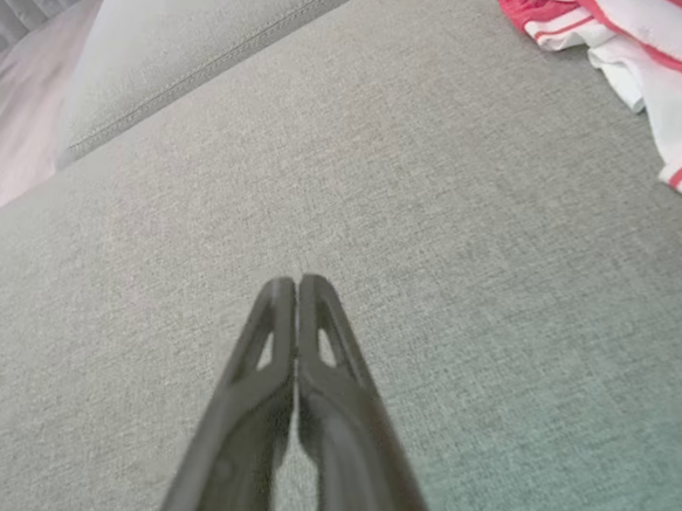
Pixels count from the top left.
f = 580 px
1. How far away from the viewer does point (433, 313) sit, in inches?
I'd say 7.2 in.
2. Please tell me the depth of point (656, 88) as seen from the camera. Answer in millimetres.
It's roughly 191 mm from the lens.
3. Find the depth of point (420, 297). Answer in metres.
0.189 m, roughly.
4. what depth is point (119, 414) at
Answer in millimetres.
About 208 mm from the camera.
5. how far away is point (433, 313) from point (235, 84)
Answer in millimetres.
They're about 256 mm apart.
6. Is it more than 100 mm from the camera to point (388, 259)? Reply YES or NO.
YES
